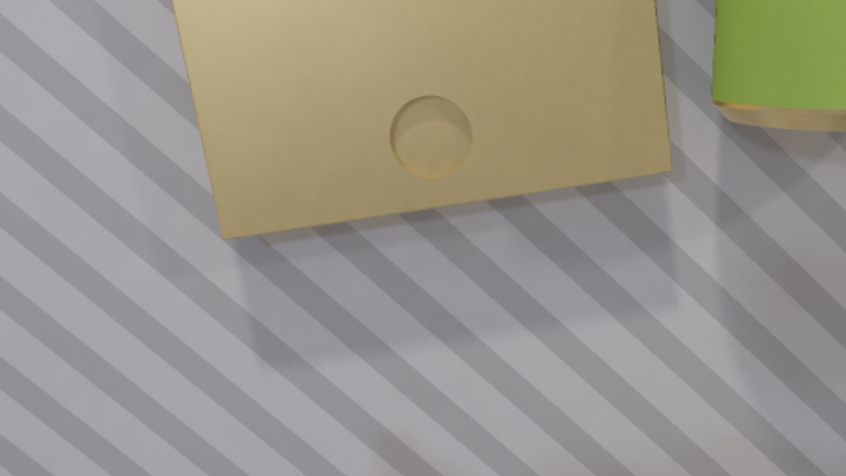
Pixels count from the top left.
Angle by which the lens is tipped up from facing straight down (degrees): 13°
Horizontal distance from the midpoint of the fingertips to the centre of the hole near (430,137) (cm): 6 cm
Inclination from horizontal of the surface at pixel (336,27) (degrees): 0°
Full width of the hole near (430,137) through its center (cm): 2 cm
